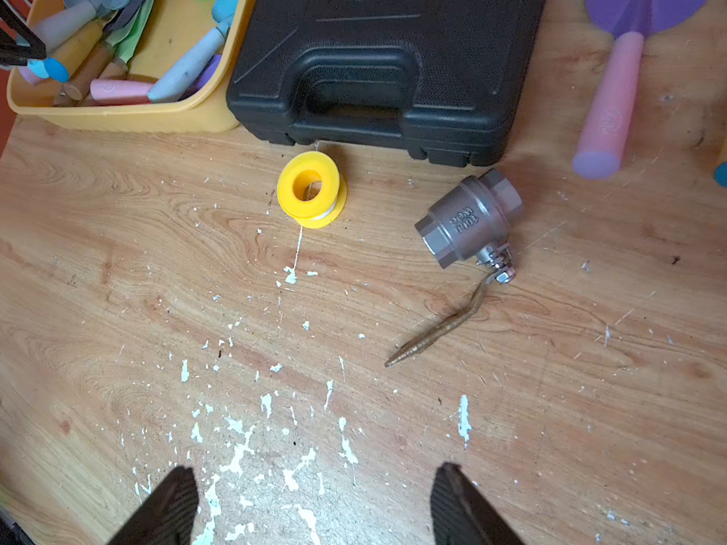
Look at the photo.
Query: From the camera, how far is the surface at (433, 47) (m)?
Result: 0.26 m
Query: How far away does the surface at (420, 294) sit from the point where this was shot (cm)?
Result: 29 cm
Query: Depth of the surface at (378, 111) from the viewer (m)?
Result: 0.34 m
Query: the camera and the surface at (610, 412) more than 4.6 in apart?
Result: yes
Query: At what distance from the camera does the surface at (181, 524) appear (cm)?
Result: 8 cm
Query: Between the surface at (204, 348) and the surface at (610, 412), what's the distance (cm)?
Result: 32 cm
